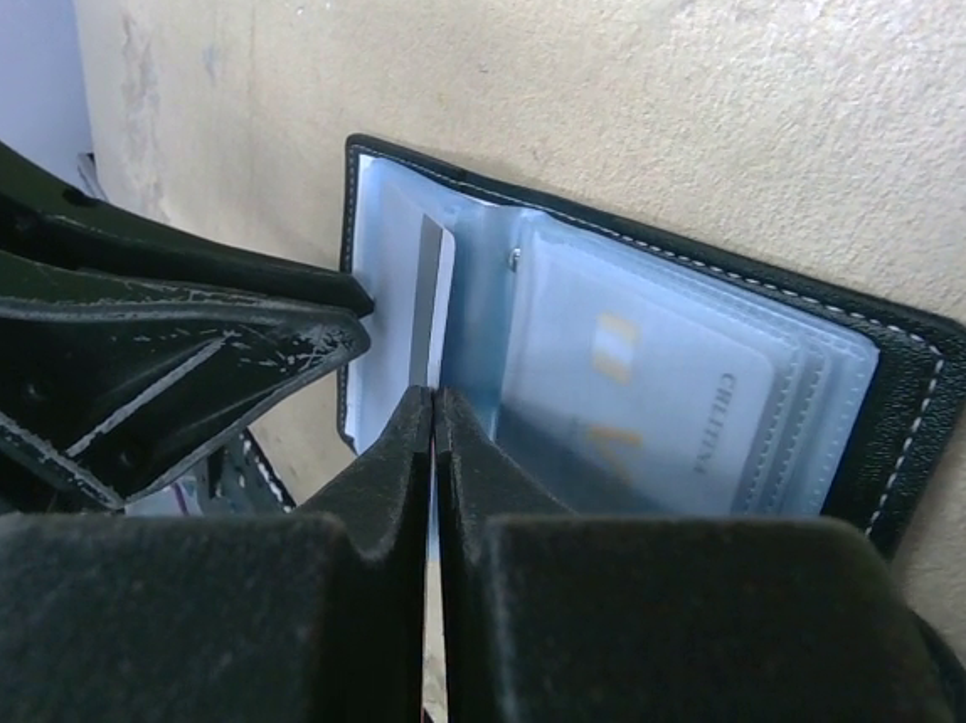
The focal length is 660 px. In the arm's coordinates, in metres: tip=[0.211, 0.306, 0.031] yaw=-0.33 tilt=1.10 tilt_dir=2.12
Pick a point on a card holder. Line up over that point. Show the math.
Card holder: at (657, 370)
Where the gripper would land: (504, 380)
Gap right in the image ≈ 0.049 m
Gap up in the image ≈ 0.019 m
Image right, in the arm's axes = (cos(yaw), sin(yaw)) = (cos(-0.33), sin(-0.33)) = (0.946, -0.324)
Image up, in the arm's axes = (-sin(yaw), cos(yaw)) = (0.324, 0.946)
Move = gap right × image right + gap up × image up = 0.049 × (0.946, -0.324) + 0.019 × (0.324, 0.946) = (0.053, 0.002) m
Goal = tip + move = (0.211, 0.306) + (0.053, 0.002) = (0.264, 0.308) m
Length of the move = √(0.053² + 0.002²) = 0.053 m
Lined up already (within 0.02 m)? 0.053 ≥ 0.02, so no
